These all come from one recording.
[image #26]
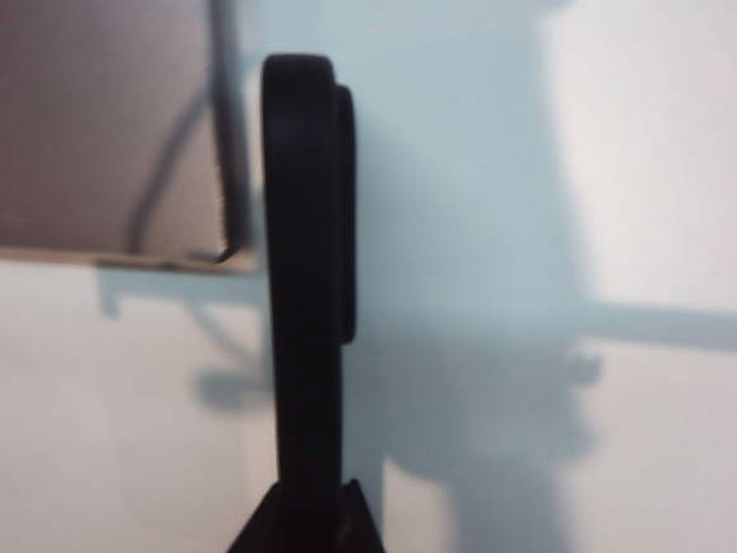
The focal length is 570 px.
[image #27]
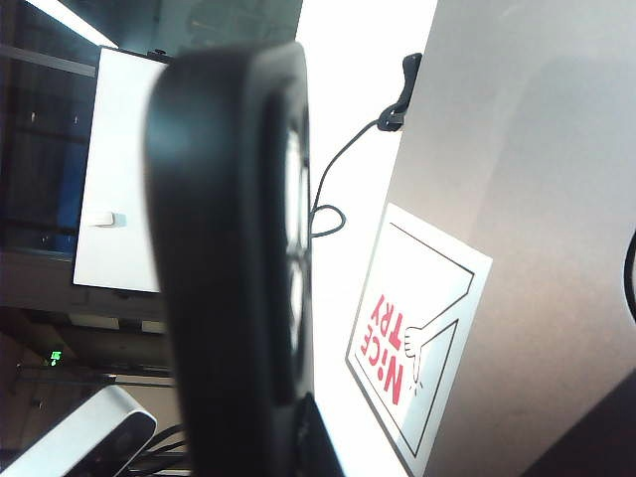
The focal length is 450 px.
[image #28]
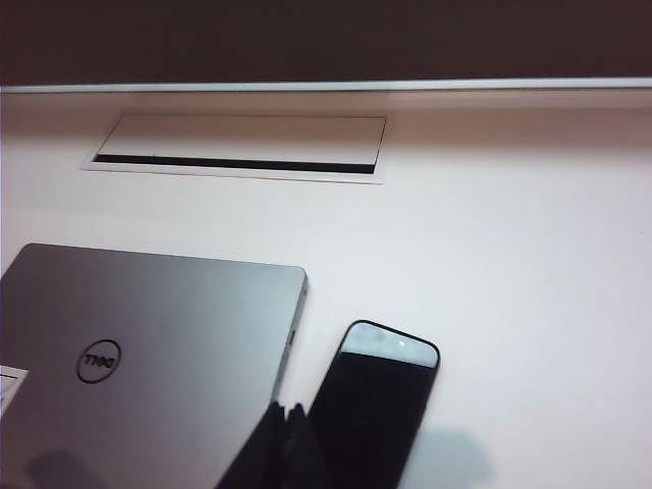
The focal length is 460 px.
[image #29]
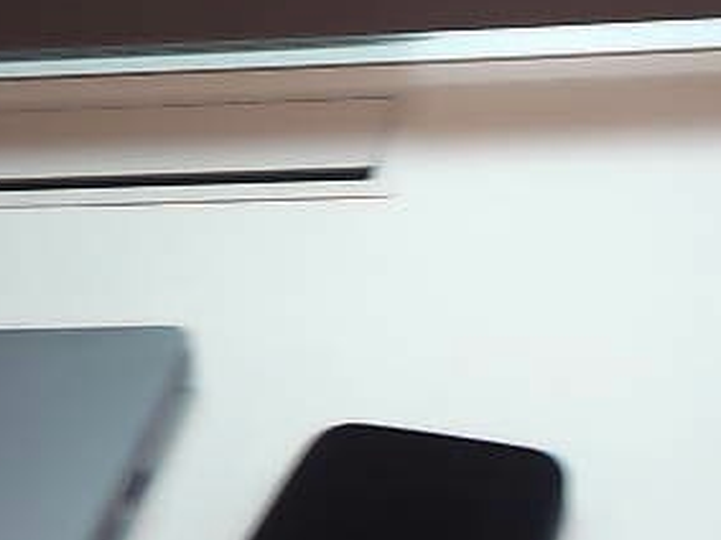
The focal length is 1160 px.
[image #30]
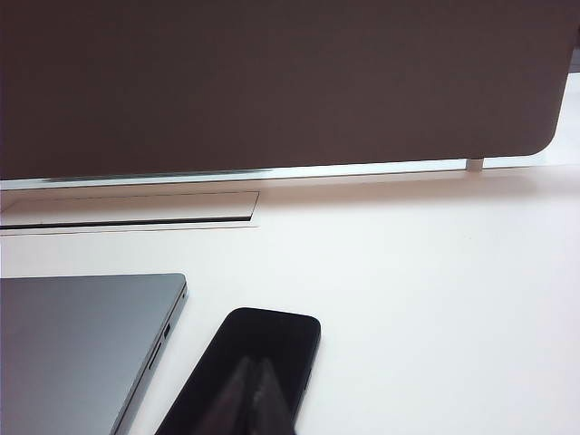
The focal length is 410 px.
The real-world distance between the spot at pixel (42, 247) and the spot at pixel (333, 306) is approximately 0.365 meters.
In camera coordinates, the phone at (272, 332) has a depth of 0.325 meters.
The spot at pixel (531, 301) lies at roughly 0.355 meters from the camera.
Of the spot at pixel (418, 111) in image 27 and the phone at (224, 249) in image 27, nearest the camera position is the phone at (224, 249) in image 27.
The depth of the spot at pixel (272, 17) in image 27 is 3.000 meters.
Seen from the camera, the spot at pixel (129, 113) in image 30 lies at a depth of 0.590 meters.
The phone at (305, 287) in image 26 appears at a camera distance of 0.077 meters.
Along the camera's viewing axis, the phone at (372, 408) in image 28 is 0.351 meters out.
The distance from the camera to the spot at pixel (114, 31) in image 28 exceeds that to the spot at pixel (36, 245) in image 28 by 0.077 meters.
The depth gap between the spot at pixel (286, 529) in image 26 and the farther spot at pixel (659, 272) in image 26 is 0.063 meters.
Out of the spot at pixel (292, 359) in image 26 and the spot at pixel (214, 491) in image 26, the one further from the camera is the spot at pixel (214, 491) in image 26.
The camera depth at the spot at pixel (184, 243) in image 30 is 0.485 meters.
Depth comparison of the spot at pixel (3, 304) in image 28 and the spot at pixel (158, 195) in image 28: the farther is the spot at pixel (158, 195) in image 28.
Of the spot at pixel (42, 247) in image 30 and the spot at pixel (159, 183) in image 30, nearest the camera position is the spot at pixel (42, 247) in image 30.
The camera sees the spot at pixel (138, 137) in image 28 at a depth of 0.620 meters.
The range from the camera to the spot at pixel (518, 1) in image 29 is 0.596 meters.
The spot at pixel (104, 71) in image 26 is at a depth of 0.138 meters.
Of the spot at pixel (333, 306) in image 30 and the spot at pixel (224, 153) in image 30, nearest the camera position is the spot at pixel (333, 306) in image 30.
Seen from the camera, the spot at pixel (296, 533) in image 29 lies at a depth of 0.326 meters.
